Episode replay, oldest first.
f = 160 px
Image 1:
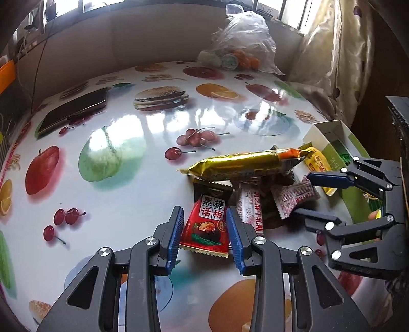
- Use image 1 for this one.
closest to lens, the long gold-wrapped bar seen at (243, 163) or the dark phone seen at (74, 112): the long gold-wrapped bar
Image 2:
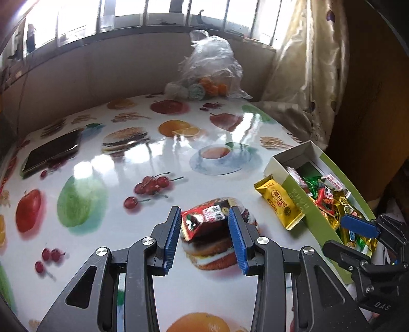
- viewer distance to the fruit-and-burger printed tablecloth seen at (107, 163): 21 cm
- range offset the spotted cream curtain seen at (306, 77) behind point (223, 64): 13 cm
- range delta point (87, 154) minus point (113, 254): 15 cm
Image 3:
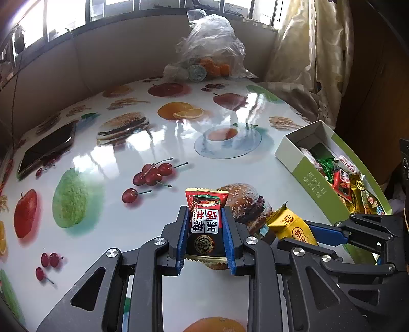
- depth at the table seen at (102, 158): 18 cm
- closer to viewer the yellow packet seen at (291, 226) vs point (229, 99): the yellow packet seen at (291, 226)
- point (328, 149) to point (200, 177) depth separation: 5 cm
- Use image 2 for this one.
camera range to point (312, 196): 20 cm
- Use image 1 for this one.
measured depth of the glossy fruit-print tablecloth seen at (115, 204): 13 cm
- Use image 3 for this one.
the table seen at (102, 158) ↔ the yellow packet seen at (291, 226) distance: 23 cm
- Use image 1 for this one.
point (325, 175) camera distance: 13 cm
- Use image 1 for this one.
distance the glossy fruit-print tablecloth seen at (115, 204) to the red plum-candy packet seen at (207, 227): 9 cm
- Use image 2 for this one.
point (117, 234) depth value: 15 cm
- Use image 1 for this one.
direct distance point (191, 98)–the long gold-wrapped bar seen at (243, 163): 17 cm
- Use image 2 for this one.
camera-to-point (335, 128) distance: 62 cm
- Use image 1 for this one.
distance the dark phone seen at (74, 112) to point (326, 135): 47 cm
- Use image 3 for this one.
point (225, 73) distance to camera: 36 cm
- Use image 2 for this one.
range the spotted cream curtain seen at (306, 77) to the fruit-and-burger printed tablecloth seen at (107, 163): 74 cm
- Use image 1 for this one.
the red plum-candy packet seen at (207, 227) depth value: 11 cm
